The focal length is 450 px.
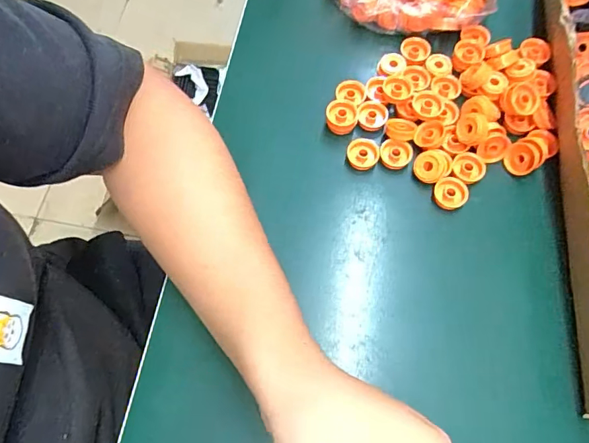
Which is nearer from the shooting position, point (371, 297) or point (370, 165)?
point (371, 297)

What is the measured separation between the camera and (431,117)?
36.4 centimetres

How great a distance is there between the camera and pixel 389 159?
1.189 feet

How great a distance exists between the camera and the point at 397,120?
372 millimetres

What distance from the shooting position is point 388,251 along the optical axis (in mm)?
342

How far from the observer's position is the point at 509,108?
366mm

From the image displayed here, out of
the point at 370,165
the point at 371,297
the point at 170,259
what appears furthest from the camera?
the point at 370,165

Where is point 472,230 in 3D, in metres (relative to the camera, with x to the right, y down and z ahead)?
(0.139, 0.007, 0.348)

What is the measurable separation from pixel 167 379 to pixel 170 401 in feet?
0.05

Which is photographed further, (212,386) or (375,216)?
(375,216)

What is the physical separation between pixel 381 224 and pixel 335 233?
0.04 m

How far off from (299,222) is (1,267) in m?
0.20

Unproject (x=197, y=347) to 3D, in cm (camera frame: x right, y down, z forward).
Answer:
(-6.8, 8.8, 31.2)

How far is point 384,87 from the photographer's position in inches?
14.83

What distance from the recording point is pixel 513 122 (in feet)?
1.21

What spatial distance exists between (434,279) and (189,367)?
190 mm

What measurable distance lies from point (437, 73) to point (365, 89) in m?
0.07

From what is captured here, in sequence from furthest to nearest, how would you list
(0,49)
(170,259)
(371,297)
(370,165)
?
(370,165) → (371,297) → (170,259) → (0,49)

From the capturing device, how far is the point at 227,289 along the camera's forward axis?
0.823 feet

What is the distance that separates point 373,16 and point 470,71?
0.319 ft

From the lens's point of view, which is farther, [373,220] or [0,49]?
[373,220]

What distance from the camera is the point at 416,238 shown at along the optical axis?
346 millimetres

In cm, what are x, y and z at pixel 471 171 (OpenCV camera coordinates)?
(14.1, -3.9, 35.5)
